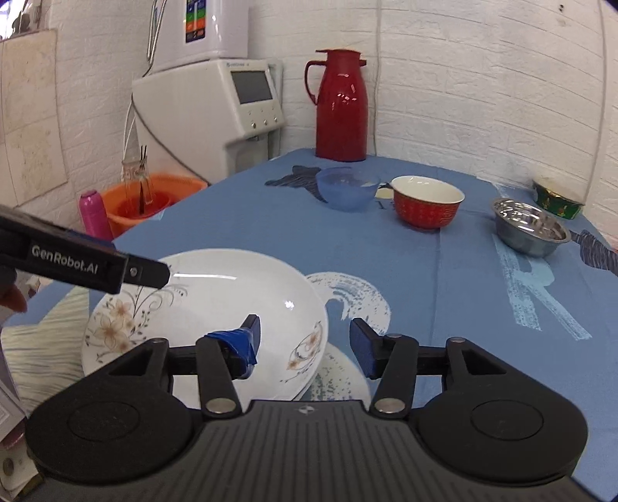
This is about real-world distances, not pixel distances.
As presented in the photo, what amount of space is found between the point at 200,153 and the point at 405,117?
566 mm

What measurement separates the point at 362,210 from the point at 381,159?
1.205 feet

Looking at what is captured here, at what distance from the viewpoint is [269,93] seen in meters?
0.74

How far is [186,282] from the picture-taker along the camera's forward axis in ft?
0.79

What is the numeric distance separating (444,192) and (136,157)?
76.2cm

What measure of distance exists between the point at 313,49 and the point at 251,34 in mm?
227

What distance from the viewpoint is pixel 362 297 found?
0.874 ft

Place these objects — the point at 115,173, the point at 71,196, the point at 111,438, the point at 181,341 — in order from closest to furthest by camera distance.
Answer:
the point at 111,438 → the point at 181,341 → the point at 71,196 → the point at 115,173

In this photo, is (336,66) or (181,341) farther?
(336,66)

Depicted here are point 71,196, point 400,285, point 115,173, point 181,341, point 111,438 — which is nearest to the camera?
point 111,438

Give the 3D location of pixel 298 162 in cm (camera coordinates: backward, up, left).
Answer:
(-68.1, 21.8, 2.2)

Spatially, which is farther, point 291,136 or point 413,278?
point 291,136

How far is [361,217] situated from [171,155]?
65.1cm

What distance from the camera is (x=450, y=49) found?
1.744 ft

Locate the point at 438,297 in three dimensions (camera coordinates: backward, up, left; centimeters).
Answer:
(-26.4, -4.6, -12.9)

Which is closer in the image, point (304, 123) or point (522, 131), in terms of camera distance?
point (522, 131)

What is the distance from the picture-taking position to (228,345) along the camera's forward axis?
0.09 m

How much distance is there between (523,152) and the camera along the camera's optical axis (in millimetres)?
574

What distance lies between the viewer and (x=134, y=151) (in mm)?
862

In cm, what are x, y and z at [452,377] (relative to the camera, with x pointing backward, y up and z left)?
(-6.6, -3.4, -3.9)

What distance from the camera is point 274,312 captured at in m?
0.22

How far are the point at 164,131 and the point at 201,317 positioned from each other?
0.74 metres

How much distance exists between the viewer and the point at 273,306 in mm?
226
